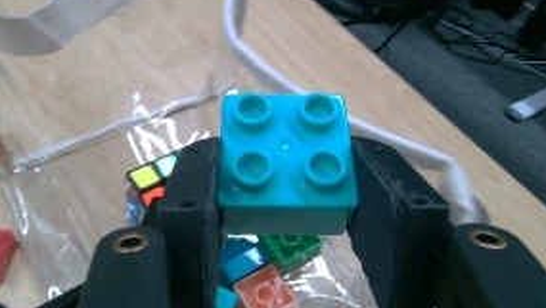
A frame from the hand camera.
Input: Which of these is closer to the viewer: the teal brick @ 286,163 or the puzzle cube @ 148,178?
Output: teal brick
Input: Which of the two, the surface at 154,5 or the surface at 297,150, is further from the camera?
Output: surface at 154,5
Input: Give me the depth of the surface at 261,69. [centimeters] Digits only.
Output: 15.8
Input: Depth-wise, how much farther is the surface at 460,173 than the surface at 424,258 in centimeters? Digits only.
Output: 5.2
